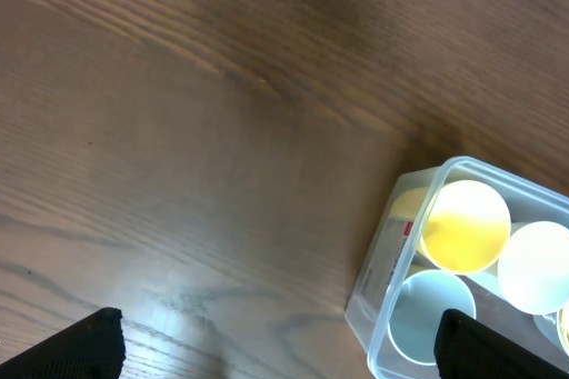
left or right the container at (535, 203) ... right
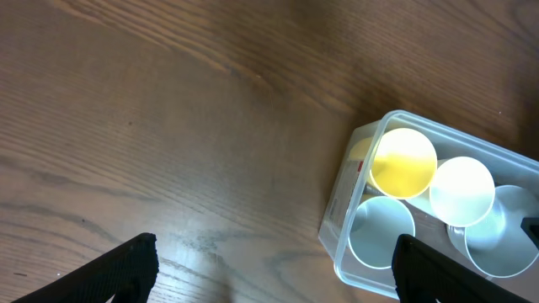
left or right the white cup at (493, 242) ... right
